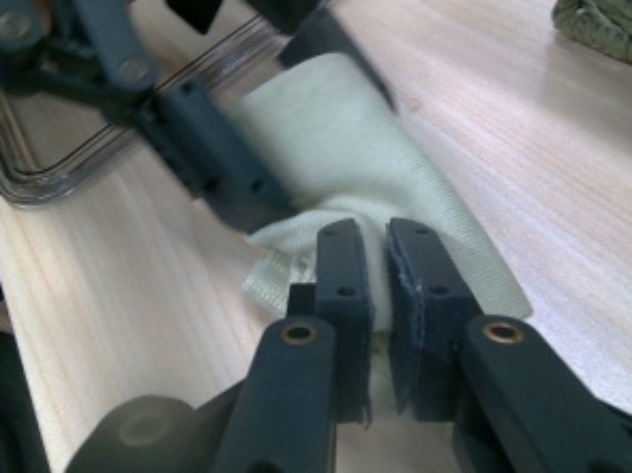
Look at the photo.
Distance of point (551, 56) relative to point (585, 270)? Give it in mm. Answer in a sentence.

My estimate is 75 mm.

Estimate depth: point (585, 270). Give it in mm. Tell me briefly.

Approximately 110 mm.

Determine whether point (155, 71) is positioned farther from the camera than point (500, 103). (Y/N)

N

